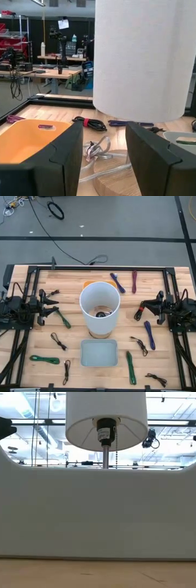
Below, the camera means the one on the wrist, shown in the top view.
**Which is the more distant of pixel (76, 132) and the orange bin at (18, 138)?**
That would be the orange bin at (18, 138).

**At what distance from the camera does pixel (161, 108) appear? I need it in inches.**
I'd say 10.1 in.

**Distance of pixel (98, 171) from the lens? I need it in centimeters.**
It's about 35.9 cm away.

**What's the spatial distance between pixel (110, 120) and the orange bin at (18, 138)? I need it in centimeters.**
Around 34.6 cm.

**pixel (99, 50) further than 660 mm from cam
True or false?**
false

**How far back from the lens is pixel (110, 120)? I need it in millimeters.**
Pixel (110, 120) sits about 667 mm away.

